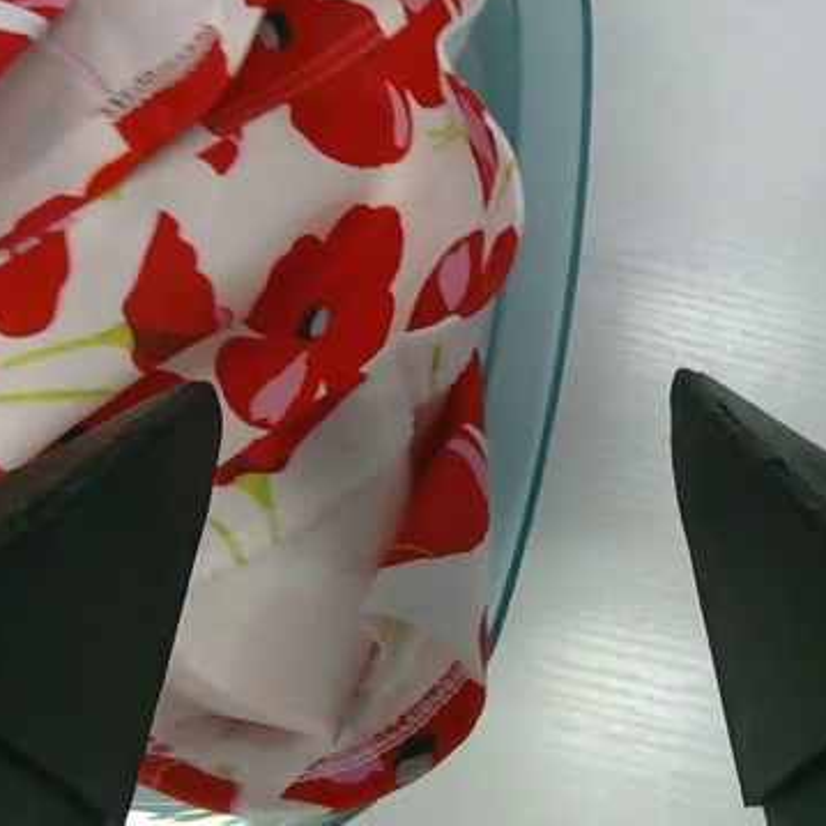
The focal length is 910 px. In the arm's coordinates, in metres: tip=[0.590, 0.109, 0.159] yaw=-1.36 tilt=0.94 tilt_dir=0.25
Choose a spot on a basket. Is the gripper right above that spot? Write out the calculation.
Basket: at (551, 113)
Where the gripper would land: (478, 371)
Offset right in the image ~ 0.022 m
Offset up in the image ~ 0.074 m
Image right, in the arm's axes = (cos(yaw), sin(yaw)) = (cos(-1.36), sin(-1.36)) = (0.209, -0.978)
Image up, in the arm's axes = (-sin(yaw), cos(yaw)) = (0.978, 0.209)
Move = offset right * image right + offset up * image up = 0.022 * (0.209, -0.978) + 0.074 * (0.978, 0.209) = (0.077, -0.006) m
Target = tip + move = (0.590, 0.109) + (0.077, -0.006) = (0.667, 0.103) m
Distance to move = sqrt(0.077**2 + (-0.006)**2) = 0.077 m
Lined up (within 0.02 m)? 0.077 >= 0.02, so no
